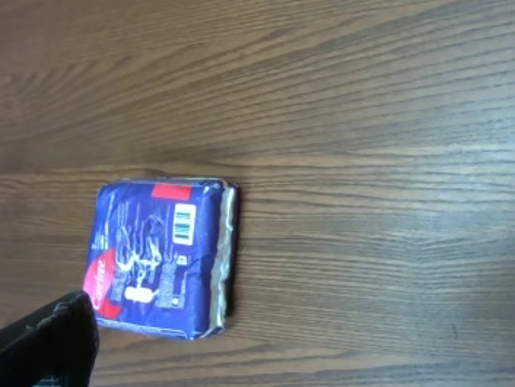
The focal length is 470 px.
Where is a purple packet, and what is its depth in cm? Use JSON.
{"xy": [159, 265], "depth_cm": 40.2}
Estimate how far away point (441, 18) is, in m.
0.397
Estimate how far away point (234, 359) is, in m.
0.422
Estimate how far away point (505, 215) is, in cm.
35.9
